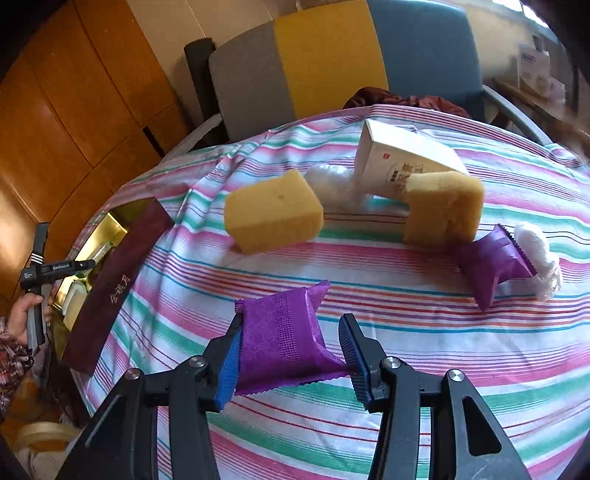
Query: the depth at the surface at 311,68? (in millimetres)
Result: About 619 millimetres.
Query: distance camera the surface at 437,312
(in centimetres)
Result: Its depth is about 13.6 centimetres.
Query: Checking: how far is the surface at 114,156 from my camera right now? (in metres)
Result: It's about 0.827 metres away.
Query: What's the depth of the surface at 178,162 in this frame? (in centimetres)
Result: Around 50.3 centimetres.
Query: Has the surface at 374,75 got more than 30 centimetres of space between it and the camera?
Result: Yes.
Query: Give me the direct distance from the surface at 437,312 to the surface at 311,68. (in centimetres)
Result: That's roughly 88.1 centimetres.
